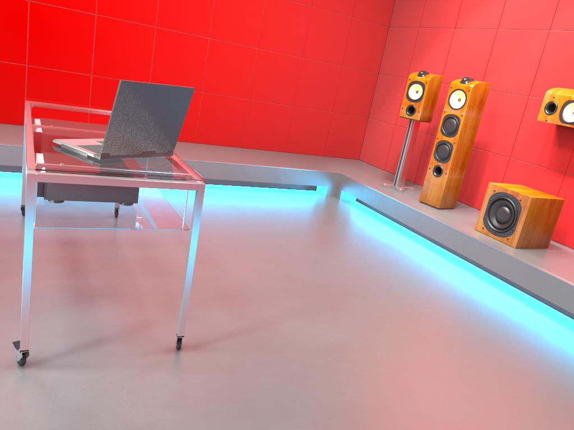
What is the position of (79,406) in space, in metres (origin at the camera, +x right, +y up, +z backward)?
(-0.64, -0.59, -1.54)

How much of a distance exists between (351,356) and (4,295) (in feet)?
4.84

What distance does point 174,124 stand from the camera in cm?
187

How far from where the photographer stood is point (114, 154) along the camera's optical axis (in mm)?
1725

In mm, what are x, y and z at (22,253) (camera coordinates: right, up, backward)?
(-1311, -193, -2466)

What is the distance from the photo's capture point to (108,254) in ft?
8.68

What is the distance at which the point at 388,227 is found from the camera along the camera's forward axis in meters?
4.19

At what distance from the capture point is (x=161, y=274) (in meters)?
2.54

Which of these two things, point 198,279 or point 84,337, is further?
point 198,279

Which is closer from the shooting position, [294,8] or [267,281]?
[267,281]

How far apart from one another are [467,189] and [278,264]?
230cm

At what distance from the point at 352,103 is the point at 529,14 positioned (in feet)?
6.71

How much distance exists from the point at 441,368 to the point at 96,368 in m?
1.41

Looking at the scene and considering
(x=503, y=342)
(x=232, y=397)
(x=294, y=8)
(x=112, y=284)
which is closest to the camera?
(x=232, y=397)

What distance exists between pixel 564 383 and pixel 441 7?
377cm

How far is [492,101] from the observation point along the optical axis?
4241mm

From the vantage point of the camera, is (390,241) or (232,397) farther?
(390,241)

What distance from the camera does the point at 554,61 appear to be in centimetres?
376

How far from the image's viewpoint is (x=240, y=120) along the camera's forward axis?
506cm

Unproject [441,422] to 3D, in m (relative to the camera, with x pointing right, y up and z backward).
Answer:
(0.56, -0.75, -1.79)

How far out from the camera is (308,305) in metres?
2.50

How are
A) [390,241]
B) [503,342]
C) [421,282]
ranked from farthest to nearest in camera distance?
[390,241] > [421,282] > [503,342]

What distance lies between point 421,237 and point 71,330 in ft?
9.61
